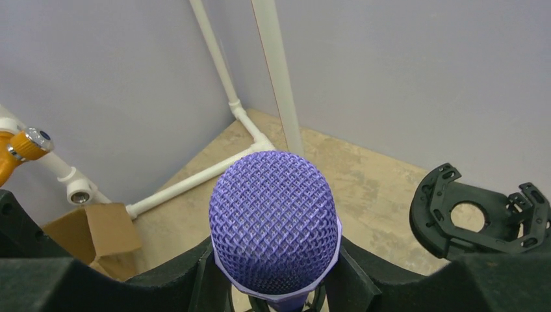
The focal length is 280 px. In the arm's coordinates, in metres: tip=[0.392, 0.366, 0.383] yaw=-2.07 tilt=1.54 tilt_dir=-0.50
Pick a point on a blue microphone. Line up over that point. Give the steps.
Blue microphone: at (276, 227)
Going straight down, the gripper lands: below the picture
Gap right in the picture ≈ 0.010 m
Gap up in the picture ≈ -0.032 m (measured parallel to the ground, though from here the point appears above the landing spot)
Picture right, in the arm's axes = (cos(yaw), sin(yaw)) = (cos(-2.07), sin(-2.07)) = (-0.479, -0.878)
Picture up, in the arm's axes = (-sin(yaw), cos(yaw)) = (0.878, -0.479)
Move = gap right · picture right + gap up · picture up = 0.010 · (-0.479, -0.878) + (-0.032) · (0.878, -0.479) = (-0.033, 0.007) m
Goal = tip + move = (0.392, 0.366) + (-0.033, 0.007) = (0.359, 0.373) m
Length of the move = √((-0.033)² + 0.007²) = 0.034 m
Lined up already (within 0.02 m)? 0.034 ≥ 0.02, so no
